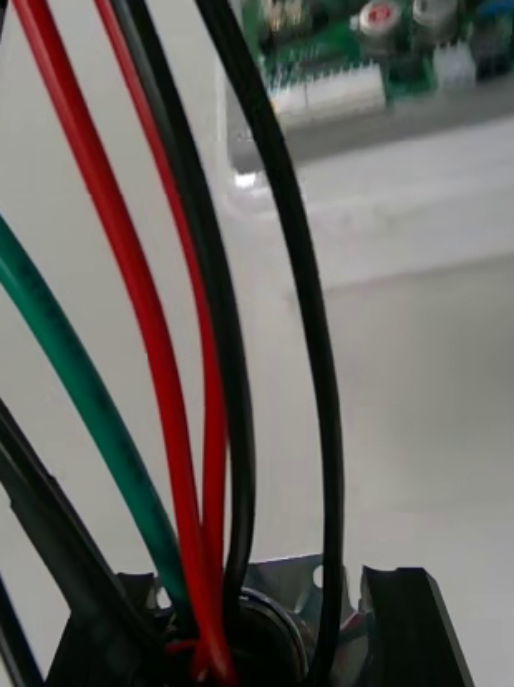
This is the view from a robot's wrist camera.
1. Which one's further back, pixel (418, 203) or the round metal socket at pixel (256, 674)? Return JSON.
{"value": "pixel (418, 203)"}
2. Quick one: depth of pixel (458, 185)? I need it in cm. Return JSON.
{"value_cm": 30.6}
3. Give me the direct distance from pixel (418, 203) to the round metal socket at pixel (256, 674). I need it in cm. Return JSON.
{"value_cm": 26.3}
4. Tell me how far into the scene pixel (290, 42) sits, measured from the camera. I need it in cm. Return JSON.
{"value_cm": 28.7}
5. Give the range difference of pixel (38, 251) relative to pixel (493, 616). I need it in cm. Return JSON.
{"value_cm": 17.4}
6. What's the range from the camera to pixel (357, 415)? I need it in cm. Return JSON.
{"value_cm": 36.6}
7. Please compute the straight-line distance between pixel (357, 415) and pixel (290, 42). I need it in cm. Return JSON.
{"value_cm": 19.8}
